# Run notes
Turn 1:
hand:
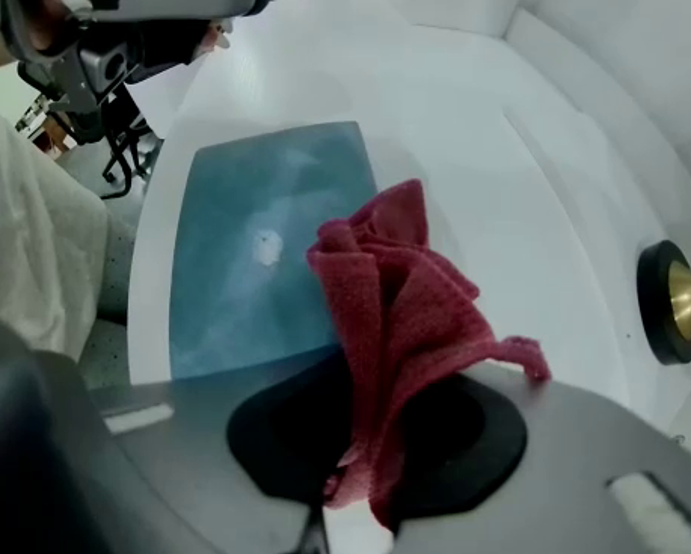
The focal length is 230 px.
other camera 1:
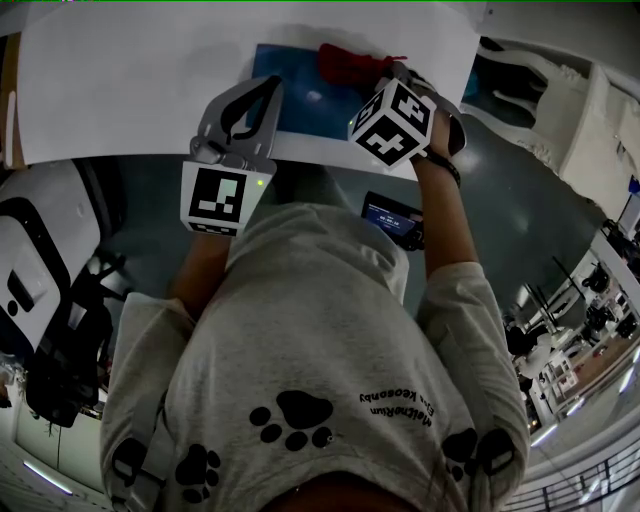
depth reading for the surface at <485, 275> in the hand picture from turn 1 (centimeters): 14.2
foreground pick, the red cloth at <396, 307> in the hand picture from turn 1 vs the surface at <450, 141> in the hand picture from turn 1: red cloth at <396, 307> in the hand picture from turn 1
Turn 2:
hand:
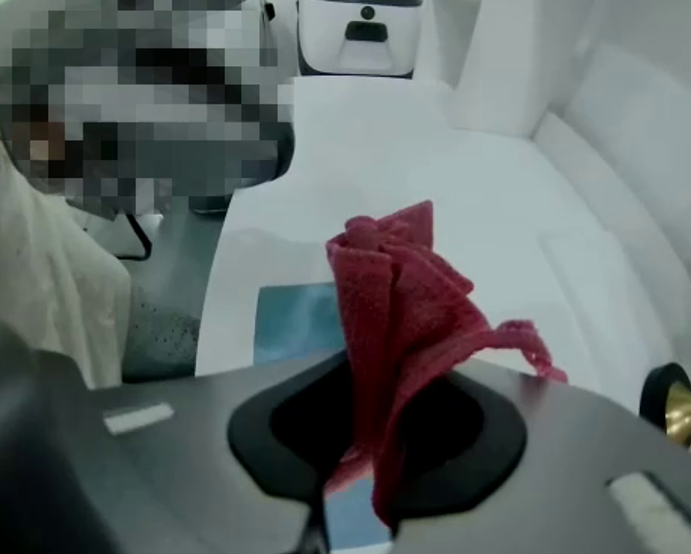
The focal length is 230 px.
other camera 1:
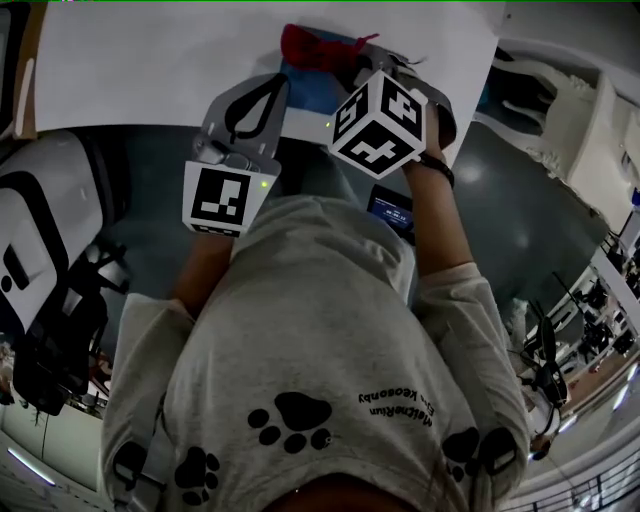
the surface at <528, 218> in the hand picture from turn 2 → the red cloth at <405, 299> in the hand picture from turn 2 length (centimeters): 29.2
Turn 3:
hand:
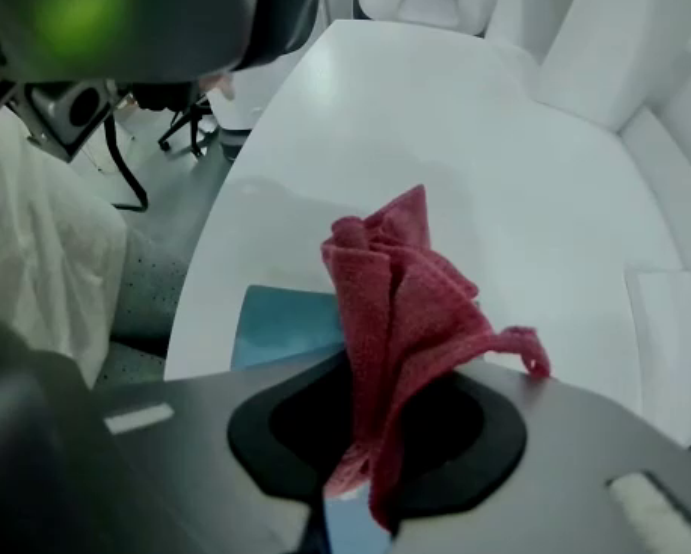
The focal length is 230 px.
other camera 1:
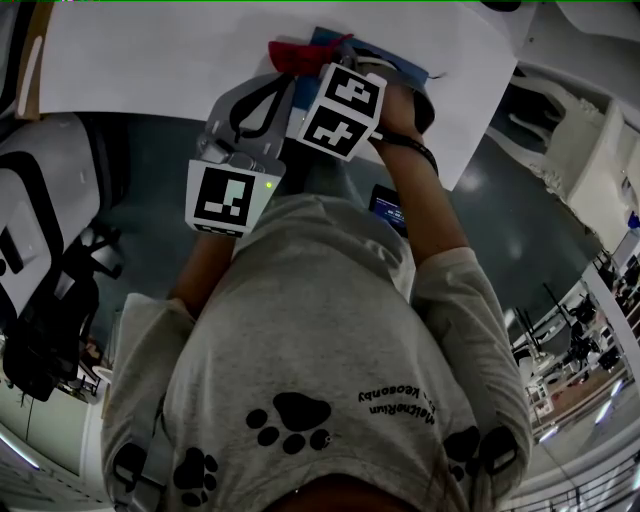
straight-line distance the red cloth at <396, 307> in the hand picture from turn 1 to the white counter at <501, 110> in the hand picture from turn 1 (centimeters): 27.3
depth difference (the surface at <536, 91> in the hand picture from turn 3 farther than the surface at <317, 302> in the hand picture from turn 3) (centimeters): 5.1
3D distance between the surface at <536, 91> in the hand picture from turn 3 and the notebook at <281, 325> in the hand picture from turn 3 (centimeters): 42.9
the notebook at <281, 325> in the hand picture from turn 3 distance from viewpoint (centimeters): 13.7
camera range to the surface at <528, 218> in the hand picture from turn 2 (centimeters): 25.0
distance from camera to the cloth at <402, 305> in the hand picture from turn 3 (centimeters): 9.0
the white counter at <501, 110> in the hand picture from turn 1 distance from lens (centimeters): 18.3
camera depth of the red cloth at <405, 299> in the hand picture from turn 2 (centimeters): 9.2
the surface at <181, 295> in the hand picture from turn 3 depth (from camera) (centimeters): 15.0
